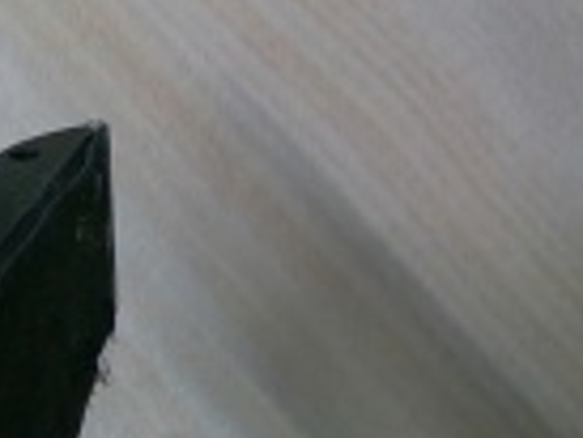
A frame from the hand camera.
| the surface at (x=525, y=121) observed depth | 12.7 centimeters. |
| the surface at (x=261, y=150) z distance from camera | 13.1 centimeters. |
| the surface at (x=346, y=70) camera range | 13.1 centimeters. |
